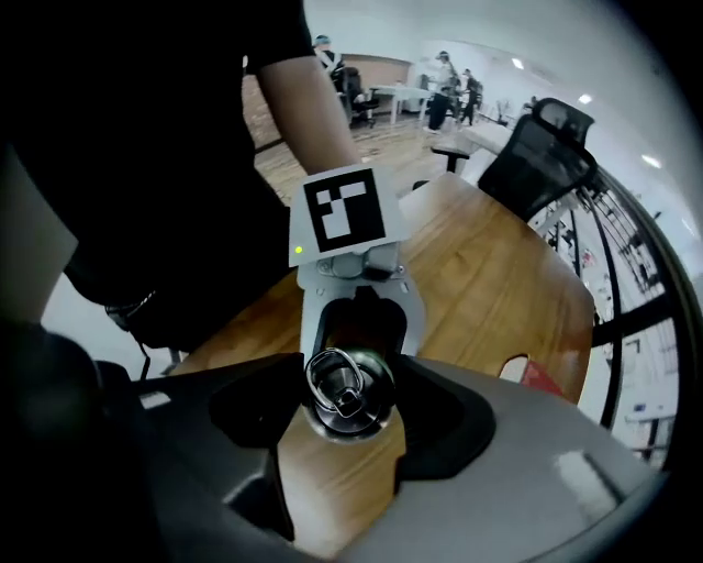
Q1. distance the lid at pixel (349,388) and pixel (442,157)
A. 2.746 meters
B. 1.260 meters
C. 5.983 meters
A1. A

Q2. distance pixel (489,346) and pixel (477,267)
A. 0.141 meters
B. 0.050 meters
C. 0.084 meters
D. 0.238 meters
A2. A

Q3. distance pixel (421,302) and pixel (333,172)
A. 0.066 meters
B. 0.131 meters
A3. B

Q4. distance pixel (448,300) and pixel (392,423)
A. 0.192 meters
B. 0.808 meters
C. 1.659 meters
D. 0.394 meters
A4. A

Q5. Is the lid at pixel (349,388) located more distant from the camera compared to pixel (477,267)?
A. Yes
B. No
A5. B

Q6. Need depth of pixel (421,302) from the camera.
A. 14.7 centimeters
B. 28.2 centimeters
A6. A

